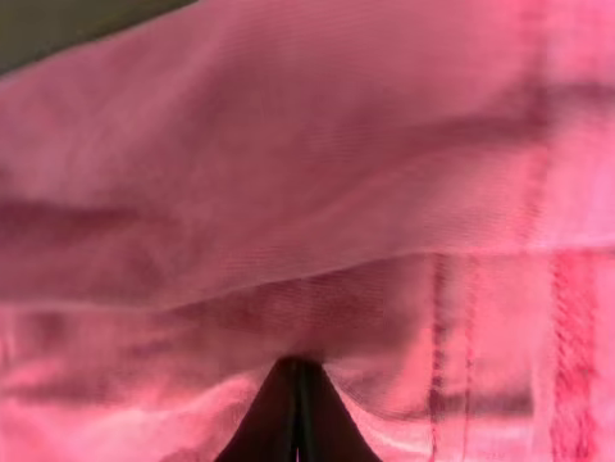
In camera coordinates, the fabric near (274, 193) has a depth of 92 mm.
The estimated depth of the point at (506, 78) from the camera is 80 mm.
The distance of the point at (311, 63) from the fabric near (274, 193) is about 28 mm.
